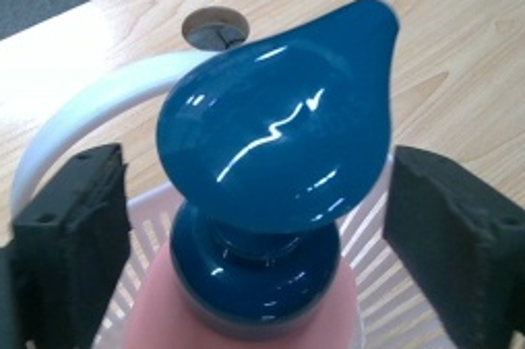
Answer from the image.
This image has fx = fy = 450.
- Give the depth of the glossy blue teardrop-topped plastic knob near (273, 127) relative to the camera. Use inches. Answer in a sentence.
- The depth of the glossy blue teardrop-topped plastic knob near (273, 127) is 2.2 inches.
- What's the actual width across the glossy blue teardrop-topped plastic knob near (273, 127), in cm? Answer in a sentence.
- The glossy blue teardrop-topped plastic knob near (273, 127) has a width of 3.0 centimetres.
